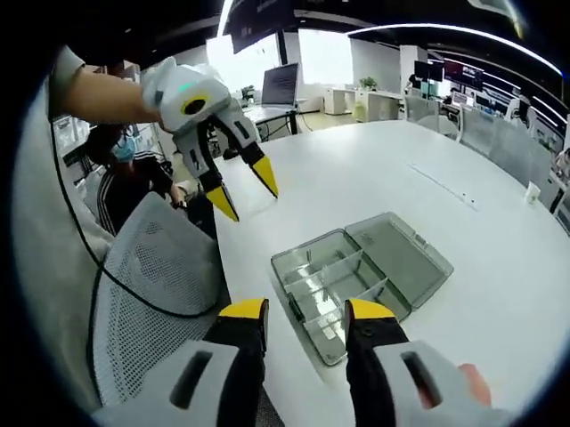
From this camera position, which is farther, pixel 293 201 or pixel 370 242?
pixel 293 201

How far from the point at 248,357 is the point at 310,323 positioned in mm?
136

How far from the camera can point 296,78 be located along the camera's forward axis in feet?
2.245

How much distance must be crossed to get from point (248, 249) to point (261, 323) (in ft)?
0.845

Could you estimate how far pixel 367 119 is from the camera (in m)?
3.407

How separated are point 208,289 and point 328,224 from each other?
245 millimetres

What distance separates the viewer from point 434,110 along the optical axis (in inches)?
55.57

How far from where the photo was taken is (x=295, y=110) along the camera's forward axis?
2.567 feet

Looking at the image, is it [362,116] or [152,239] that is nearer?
[152,239]

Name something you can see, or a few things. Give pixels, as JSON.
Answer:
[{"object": "white table", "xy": [481, 266]}, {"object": "clear plastic compartment box", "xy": [342, 276]}, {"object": "grey mesh chair", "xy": [147, 285]}]

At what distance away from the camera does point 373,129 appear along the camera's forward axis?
32.23 inches

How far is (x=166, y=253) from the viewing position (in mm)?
227

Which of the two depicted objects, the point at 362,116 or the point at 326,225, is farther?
the point at 362,116

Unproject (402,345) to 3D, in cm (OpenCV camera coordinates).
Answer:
(4.1, 5.1, 5.3)

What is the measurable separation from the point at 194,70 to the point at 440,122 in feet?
7.561

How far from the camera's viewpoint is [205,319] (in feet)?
0.707

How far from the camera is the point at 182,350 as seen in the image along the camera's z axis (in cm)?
4.8

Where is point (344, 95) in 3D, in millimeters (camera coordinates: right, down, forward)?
(1134, -3021, 3902)
